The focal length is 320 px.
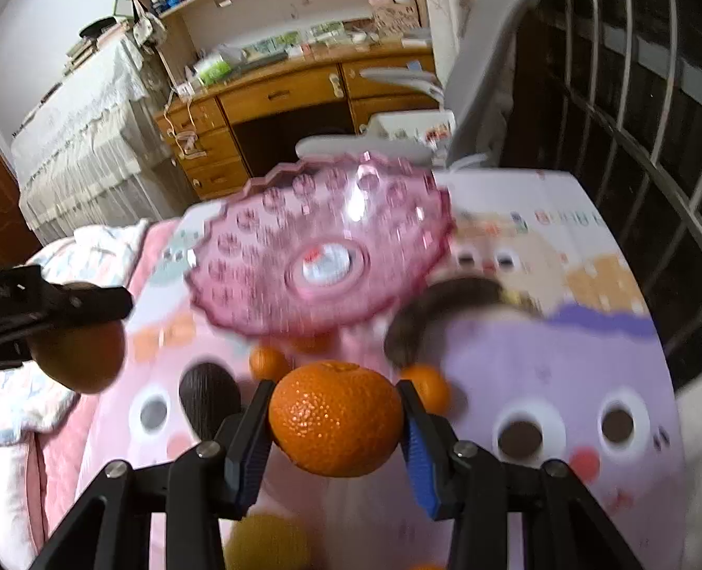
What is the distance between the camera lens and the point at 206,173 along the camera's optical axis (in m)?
1.327

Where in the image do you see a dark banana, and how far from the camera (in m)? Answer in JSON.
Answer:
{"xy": [436, 298], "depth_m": 0.276}

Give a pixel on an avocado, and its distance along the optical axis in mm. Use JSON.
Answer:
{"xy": [209, 399], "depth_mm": 232}

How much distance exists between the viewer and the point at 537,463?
7.57 inches

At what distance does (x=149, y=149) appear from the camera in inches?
46.90

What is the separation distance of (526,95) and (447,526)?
0.939 meters

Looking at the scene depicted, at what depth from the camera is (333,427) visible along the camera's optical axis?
0.083 metres

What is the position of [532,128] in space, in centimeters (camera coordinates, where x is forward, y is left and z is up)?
(73.3, -52.0, 45.5)

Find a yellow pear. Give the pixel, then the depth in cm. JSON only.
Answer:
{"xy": [266, 551], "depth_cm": 13.9}

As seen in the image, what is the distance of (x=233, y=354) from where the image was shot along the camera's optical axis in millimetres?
313

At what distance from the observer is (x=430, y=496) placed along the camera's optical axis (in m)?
0.067

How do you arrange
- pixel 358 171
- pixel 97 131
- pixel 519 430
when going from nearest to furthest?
pixel 519 430, pixel 358 171, pixel 97 131

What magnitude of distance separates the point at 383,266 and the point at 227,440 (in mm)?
270

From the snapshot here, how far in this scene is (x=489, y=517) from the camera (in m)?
0.051

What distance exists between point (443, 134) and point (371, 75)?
306 mm

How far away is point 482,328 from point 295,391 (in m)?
0.233

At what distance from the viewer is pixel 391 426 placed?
88 millimetres

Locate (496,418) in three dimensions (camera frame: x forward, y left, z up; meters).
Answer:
(0.225, -0.120, -0.106)

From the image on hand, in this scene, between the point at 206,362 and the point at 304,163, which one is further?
the point at 304,163

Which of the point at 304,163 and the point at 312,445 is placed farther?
the point at 304,163
